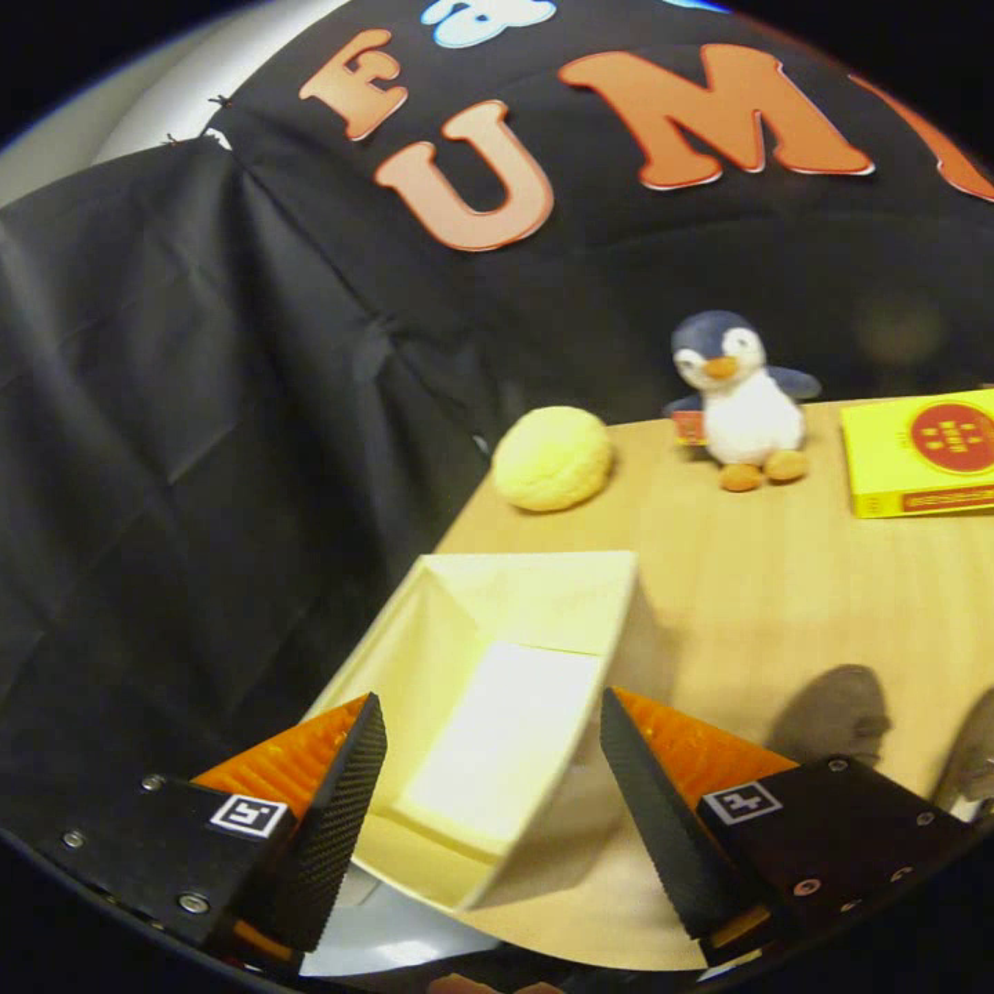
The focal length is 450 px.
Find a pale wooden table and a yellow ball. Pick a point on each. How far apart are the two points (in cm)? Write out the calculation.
Pale wooden table: at (834, 608), depth ≈ 30.5 cm
Yellow ball: at (552, 459), depth ≈ 55.9 cm
Gap across the image ≈ 28.4 cm
Depth gap = 55.9 - 30.5 = 25.4 cm
Straight-line distance = √(gap across the image² + depth gap²) = √(28.4² + 25.4²) = 38.1 cm
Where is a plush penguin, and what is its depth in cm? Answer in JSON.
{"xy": [744, 401], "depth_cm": 42.4}
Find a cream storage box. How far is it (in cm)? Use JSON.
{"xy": [503, 690], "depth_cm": 40.7}
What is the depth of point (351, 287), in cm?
88.0
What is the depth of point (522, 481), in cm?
57.9
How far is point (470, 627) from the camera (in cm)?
43.3
